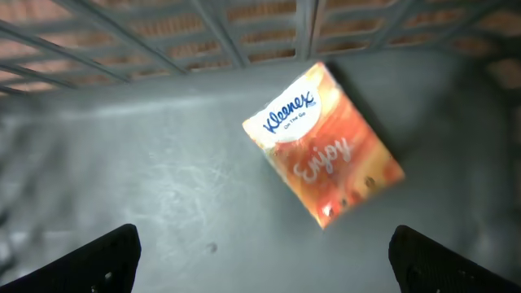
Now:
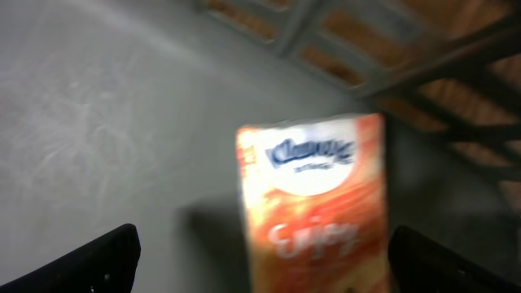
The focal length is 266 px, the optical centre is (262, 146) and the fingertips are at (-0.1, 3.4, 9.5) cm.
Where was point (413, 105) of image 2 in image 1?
[336, 43]
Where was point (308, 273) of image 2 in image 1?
[331, 182]
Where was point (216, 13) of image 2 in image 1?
[196, 69]
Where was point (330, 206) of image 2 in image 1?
[320, 135]
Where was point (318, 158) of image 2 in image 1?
[296, 111]
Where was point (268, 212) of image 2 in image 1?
[285, 160]
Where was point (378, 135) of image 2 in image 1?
[325, 74]
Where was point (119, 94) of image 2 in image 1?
[175, 146]
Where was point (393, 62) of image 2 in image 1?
[294, 32]
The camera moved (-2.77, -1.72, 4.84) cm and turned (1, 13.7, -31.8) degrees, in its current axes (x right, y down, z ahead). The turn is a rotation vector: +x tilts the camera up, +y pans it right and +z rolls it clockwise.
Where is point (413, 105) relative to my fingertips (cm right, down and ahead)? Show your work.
Match in image 1: (336, 43)
Lens distortion: small
Corrected for the turn = (336, 43) rotated by (-1, -13.7, 31.8) degrees = (312, 88)
Parallax in x = 312 - 413 = -101 px
Pixels from centre = 312 - 262 = 50 px
Depth = (focal length * move right - pixels from centre * move ahead) / parallax = (266 * (-2.77) - 50 * 4.84) / (-101) = (-736.82 - 242) / (-101) = -978.82 / (-101) = 9.7 cm
Right of the camera = (x - centre x) * depth / focal length = (413 - 262) * 9.7 / 266 = 5.5 cm
Down from the camera = (y - centre y) * depth / focal length = (105 - 146) * 9.7 / 266 = -1.5 cm
From the fingertips = (right, down, depth) - fingertips = (5.5, -1.5, 9.7) - (-0.1, 3.4, 9.5) = (5.6, -4.9, 0.2) cm
Between the fingers? no
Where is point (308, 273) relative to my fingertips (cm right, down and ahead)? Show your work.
Match in image 1: (331, 182)
Lens distortion: small
Corrected for the turn = (331, 182) rotated by (-1, -13.7, 31.8) degrees = (239, 199)
Parallax in y = 199 - 273 = -74 px
Pixels from centre = 199 - 146 = 53 px
Depth = (focal length * move down - pixels from centre * move ahead) / parallax = (266 * (-1.72) - 53 * 4.84) / (-74) = (-457.52 - 256.52) / (-74) = -714.04 / (-74) = 9.6 cm
Right of the camera = (x - centre x) * depth / focal length = (308 - 262) * 9.6 / 266 = 1.7 cm
Down from the camera = (y - centre y) * depth / focal length = (273 - 146) * 9.6 / 266 = 4.6 cm
From the fingertips = (right, down, depth) - fingertips = (1.7, 4.6, 9.6) - (-0.1, 3.4, 9.5) = (1.8, 1.2, 0.1) cm
Between the fingers? maybe
